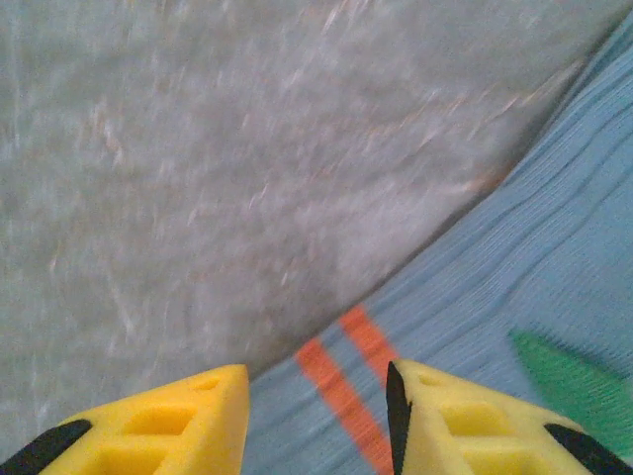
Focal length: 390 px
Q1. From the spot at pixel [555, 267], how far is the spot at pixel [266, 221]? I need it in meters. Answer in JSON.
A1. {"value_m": 0.105}

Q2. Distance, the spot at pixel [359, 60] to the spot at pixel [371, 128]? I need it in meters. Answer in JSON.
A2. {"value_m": 0.028}

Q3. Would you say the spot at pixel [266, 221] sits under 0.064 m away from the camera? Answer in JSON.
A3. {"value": false}

